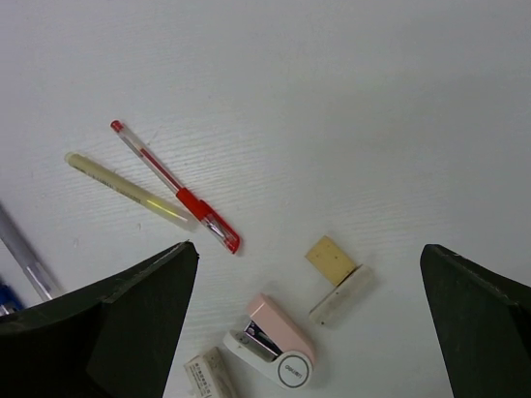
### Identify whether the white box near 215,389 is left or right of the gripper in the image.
left

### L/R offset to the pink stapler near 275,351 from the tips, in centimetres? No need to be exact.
left by 2

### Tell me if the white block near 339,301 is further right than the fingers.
Yes.

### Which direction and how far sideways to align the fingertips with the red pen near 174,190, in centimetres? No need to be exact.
left by 10

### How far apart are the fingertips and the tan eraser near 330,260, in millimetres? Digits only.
130

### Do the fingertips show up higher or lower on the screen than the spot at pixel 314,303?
Higher.

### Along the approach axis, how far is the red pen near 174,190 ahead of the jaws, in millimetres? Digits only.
118

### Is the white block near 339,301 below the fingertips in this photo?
Yes.

